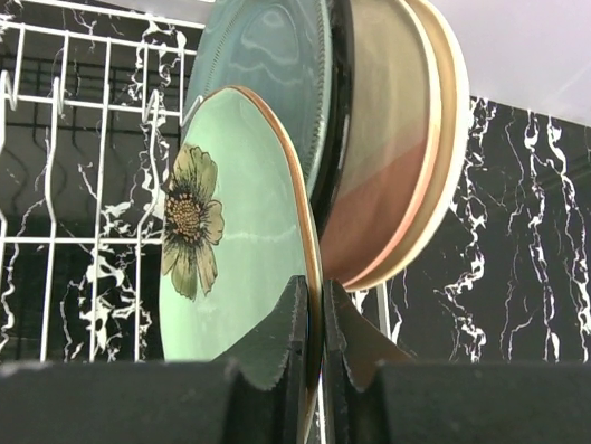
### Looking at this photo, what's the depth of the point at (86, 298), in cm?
34 cm

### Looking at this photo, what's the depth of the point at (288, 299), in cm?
12 cm

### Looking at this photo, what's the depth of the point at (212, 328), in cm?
25 cm

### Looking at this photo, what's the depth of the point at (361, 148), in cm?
28 cm

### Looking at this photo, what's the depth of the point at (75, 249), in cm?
35 cm

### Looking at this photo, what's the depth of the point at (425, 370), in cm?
3 cm

